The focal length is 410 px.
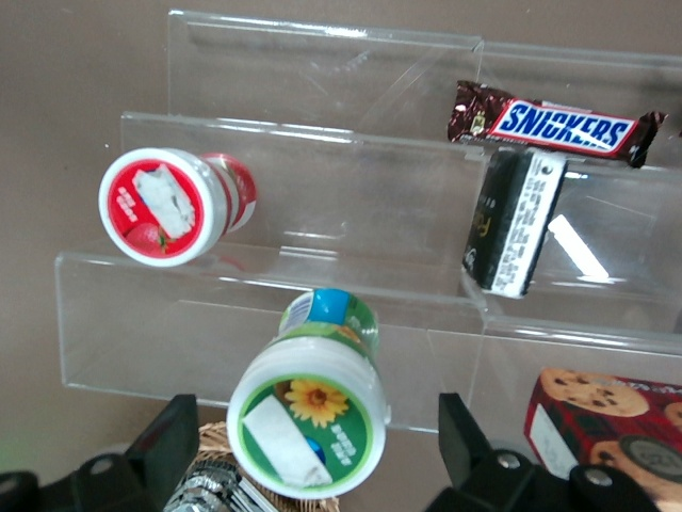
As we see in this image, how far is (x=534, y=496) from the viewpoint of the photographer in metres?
0.089

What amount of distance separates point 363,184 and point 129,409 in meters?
0.324

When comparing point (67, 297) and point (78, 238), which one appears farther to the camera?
point (78, 238)

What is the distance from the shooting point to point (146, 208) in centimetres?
18.8

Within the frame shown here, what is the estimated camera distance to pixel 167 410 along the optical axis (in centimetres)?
12.5

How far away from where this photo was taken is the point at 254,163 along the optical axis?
347 mm

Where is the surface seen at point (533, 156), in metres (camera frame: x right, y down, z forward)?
(0.092, -0.049, 0.200)

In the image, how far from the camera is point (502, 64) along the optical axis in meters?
0.320

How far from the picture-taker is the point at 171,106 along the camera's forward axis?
13.43 inches

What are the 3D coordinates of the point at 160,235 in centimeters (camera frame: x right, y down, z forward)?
(-8.6, -1.0, 19.0)

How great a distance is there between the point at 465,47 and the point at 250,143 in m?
0.188

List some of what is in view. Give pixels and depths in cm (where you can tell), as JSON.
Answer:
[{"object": "red bottle", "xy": [169, 206], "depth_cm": 18.7}, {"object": "gum", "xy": [311, 420], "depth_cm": 13.6}, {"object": "clear rack", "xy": [362, 229]}]

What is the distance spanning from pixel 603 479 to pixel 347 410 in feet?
0.239

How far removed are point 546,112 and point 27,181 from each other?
1.420 ft

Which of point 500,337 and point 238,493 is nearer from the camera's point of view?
point 500,337

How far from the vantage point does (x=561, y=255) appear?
1.140 feet

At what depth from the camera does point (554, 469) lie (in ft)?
0.595

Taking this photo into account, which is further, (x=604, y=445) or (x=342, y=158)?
(x=342, y=158)
